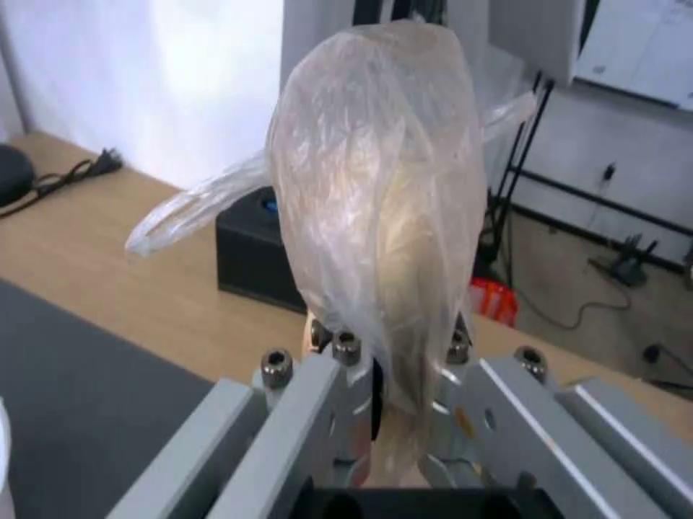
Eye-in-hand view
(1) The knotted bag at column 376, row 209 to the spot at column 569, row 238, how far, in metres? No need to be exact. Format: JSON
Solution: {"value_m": 3.06}
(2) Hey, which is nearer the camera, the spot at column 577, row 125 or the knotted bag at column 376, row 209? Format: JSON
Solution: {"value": "knotted bag at column 376, row 209"}
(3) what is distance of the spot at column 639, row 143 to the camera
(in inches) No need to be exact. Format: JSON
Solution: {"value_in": 93}
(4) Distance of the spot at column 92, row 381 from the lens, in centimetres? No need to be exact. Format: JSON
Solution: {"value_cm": 40}
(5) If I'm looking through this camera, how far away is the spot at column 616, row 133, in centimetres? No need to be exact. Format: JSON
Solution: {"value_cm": 239}
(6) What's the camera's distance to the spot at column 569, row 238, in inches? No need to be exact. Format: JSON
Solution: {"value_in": 105}
